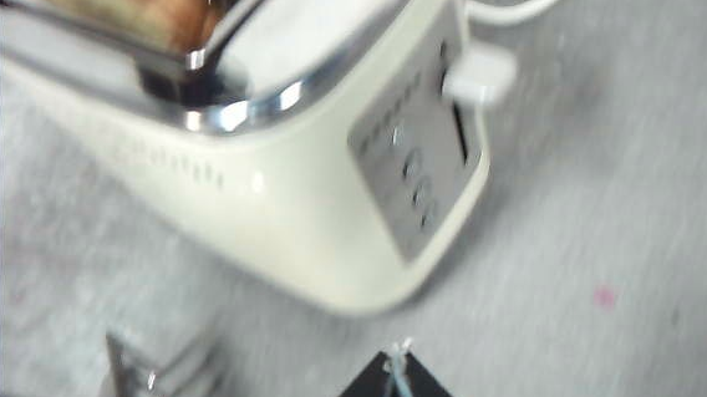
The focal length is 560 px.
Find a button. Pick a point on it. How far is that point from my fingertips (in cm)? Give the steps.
Where the fingertips would meet: pixel (403, 361), depth ~ 13.4 cm
Button: pixel (413, 164), depth ~ 26.3 cm
Ahead = object depth - fingertip depth = 26.3 - 13.4 = 12.9 cm
Right of the fingertips ~ 0.5 cm
Down from the fingertips ~ -6.7 cm
Straight-line distance = sqrt(ahead**2 + right**2 + down**2) = sqrt(12.9**2 + 0.5**2 + (-6.7)**2) = 14.5 cm
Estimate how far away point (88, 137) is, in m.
0.302
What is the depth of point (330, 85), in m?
0.202
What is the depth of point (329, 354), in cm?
34.5
